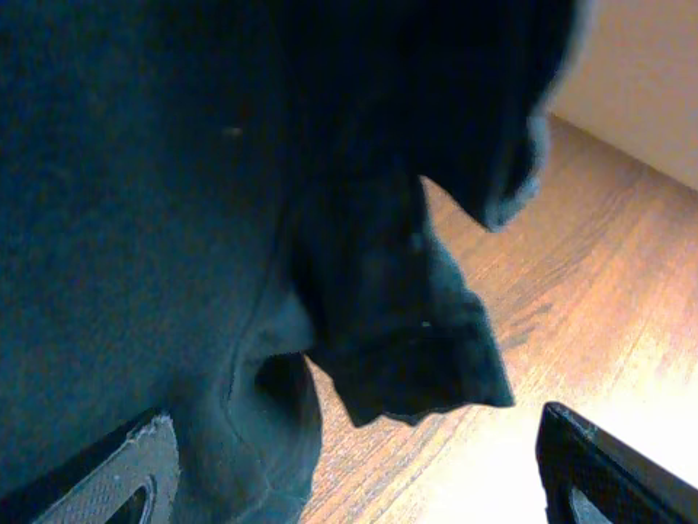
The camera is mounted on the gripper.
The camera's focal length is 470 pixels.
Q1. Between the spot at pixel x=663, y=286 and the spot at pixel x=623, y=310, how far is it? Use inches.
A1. 3.1 inches

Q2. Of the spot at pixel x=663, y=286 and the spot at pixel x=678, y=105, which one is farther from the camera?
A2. the spot at pixel x=678, y=105

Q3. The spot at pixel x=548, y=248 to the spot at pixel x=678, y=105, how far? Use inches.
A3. 12.6 inches

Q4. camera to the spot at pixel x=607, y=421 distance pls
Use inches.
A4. 13.9 inches

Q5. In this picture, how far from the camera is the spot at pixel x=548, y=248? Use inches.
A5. 19.1 inches

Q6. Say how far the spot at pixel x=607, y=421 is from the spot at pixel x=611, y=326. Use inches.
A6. 4.1 inches

